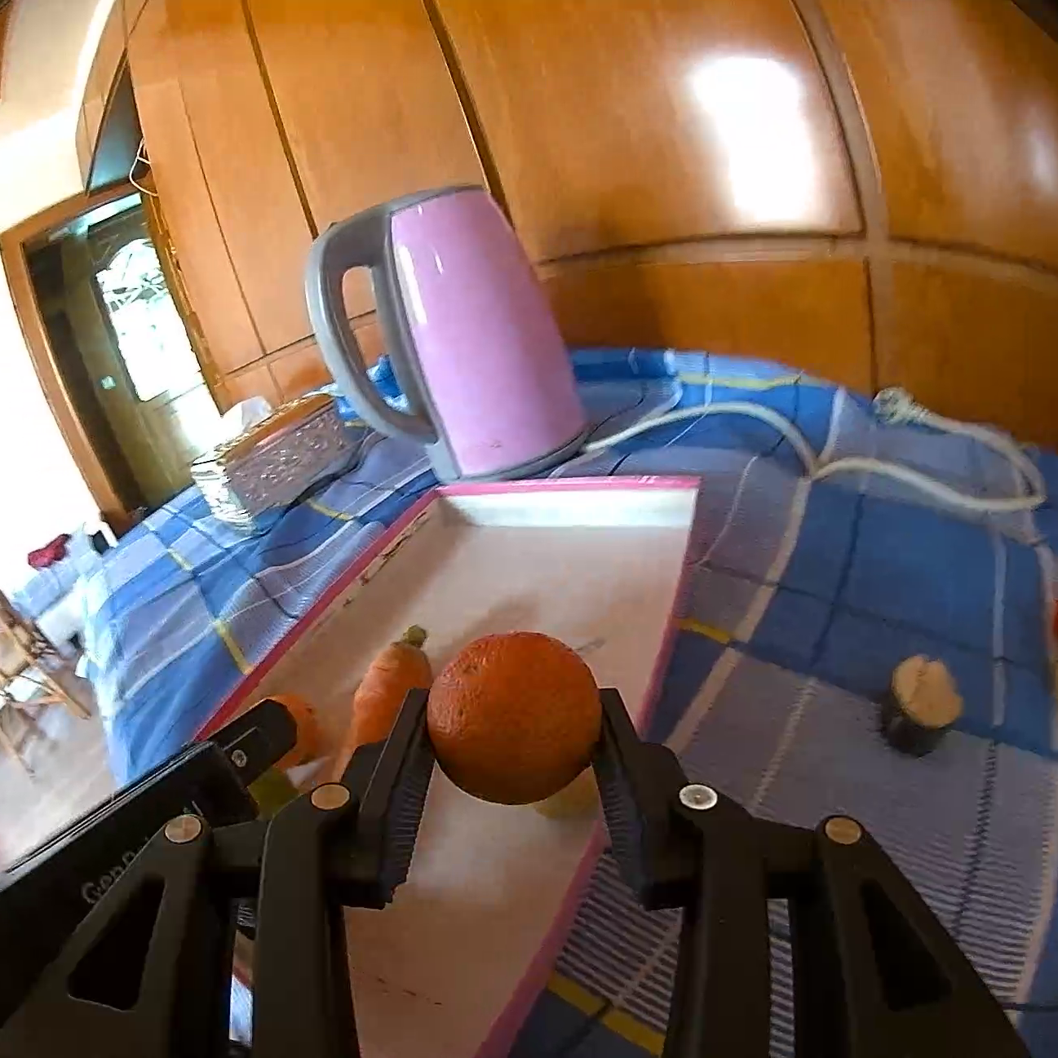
What gripper opening do I need for the orange fruit near x=513, y=717?
Close to 37 millimetres.

